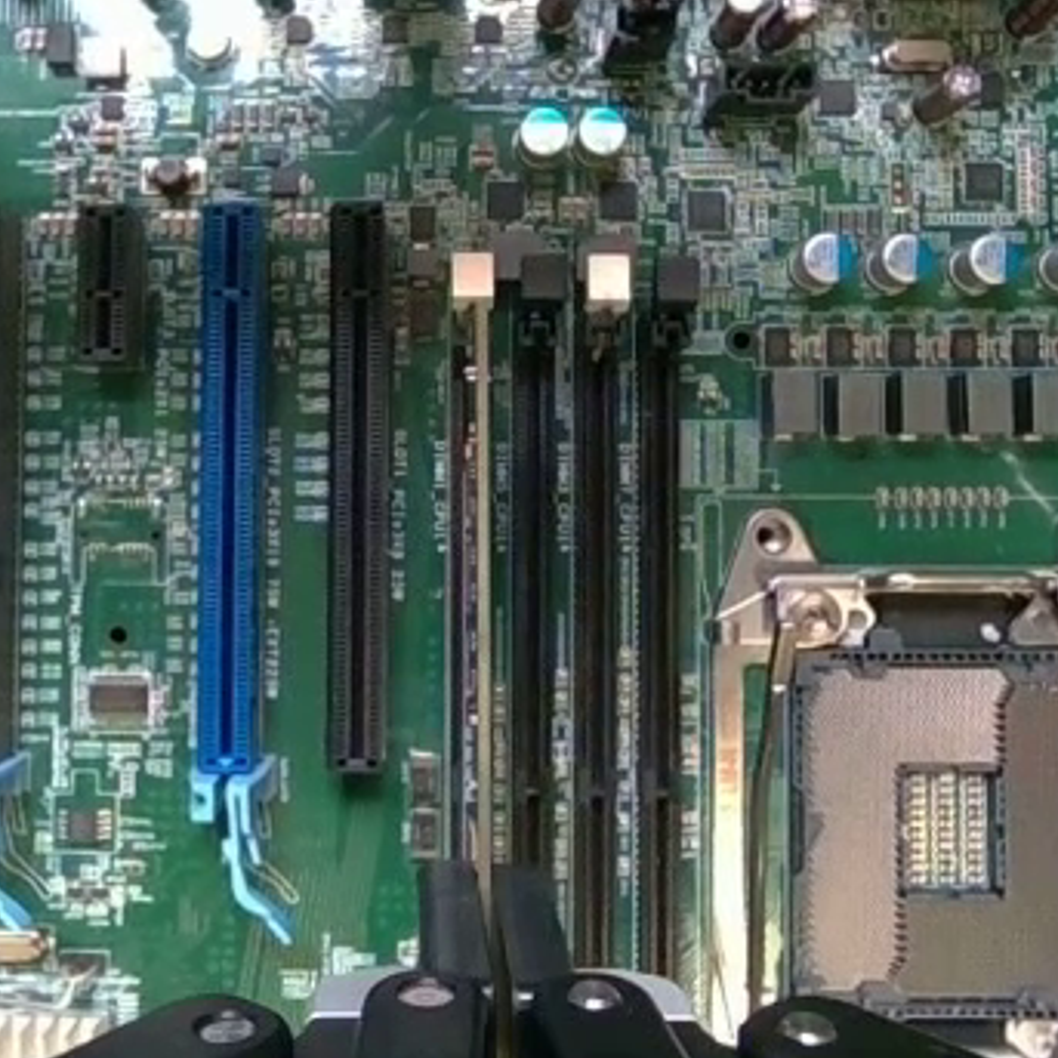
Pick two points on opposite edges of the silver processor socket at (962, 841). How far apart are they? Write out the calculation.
True size ≈ 5.8 cm
Edge pixels: (962, 655), (962, 1016)
Size in pixels = 1016 - 655 = 361 px
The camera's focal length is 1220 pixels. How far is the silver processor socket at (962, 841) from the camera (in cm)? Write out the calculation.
Distance = focal length × true size / size in pixels = 1220 × 5.8 / 361 = 19.6 cm
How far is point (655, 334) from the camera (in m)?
0.193
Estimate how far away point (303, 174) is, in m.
0.203
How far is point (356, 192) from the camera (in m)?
0.203
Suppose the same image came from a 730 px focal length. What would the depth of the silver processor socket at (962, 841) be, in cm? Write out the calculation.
Distance = focal length × true size / size in pixels = 730 × 5.8 / 361 = 11.7 cm
